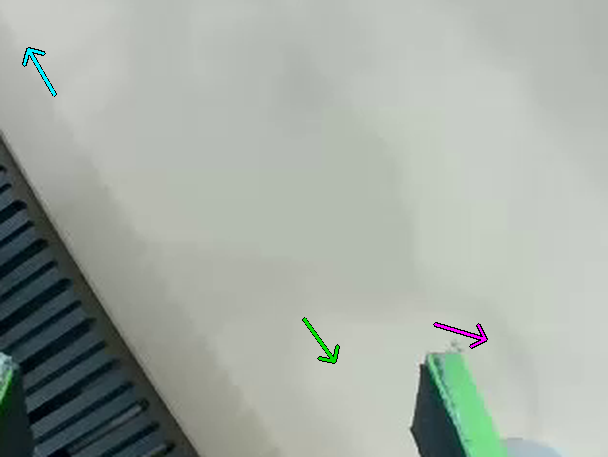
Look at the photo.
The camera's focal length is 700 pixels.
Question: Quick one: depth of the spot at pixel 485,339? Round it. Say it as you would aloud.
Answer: Twenty-five centimetres

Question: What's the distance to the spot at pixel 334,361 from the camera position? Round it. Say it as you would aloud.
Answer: Twenty-five centimetres

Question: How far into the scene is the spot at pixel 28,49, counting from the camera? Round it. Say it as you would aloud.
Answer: Twenty-five centimetres

